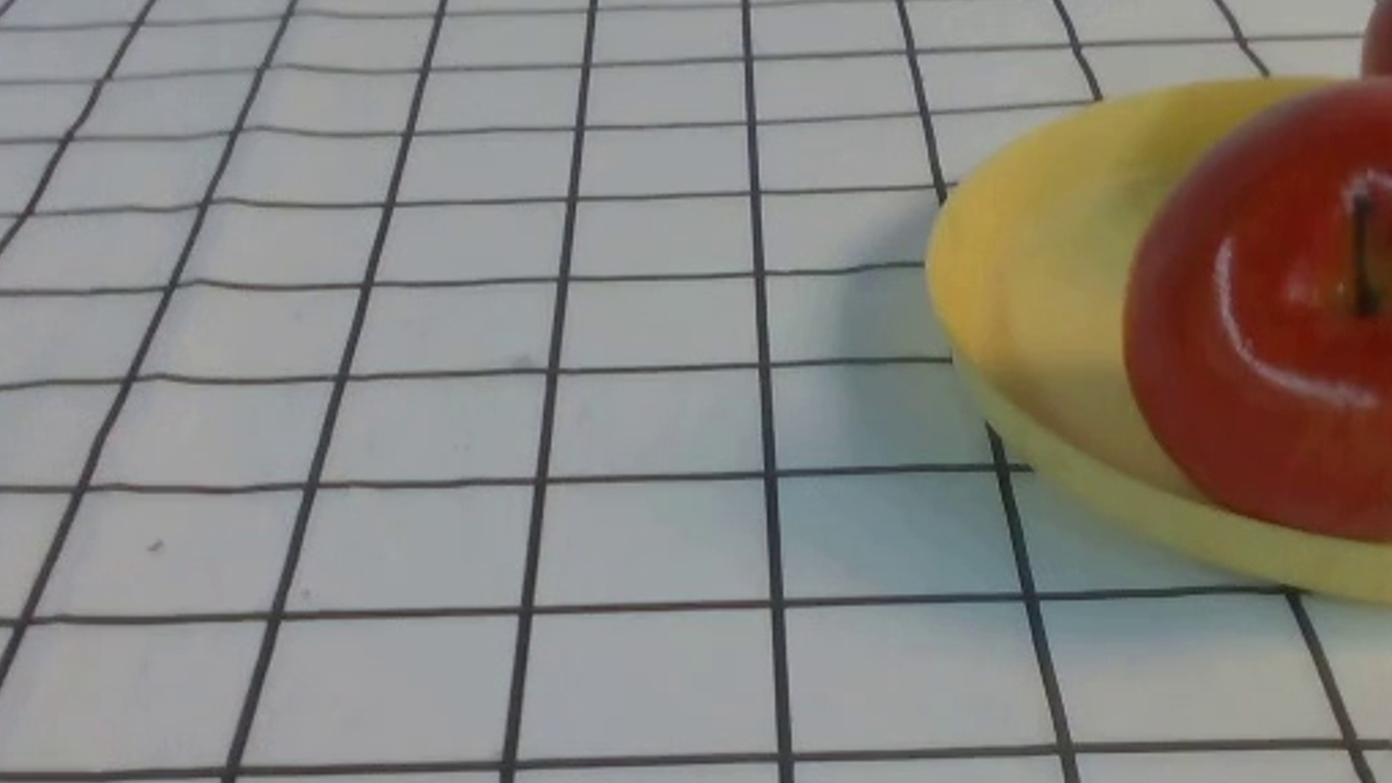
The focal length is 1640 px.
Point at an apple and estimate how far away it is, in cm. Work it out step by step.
Position in the image: (1357, 287)
Edges: (1355, 83), (1355, 536)
Span in the image = 536 - 83 = 453 px
Real span ≈ 7.5 cm
Depth = focal length · real span / span in the image = 1640 · 7.5 / 453 = 27.2 cm
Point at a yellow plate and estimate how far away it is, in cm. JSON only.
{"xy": [1035, 235], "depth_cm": 39.3}
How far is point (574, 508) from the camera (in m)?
0.330
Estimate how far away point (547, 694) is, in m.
0.292
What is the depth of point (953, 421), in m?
0.344
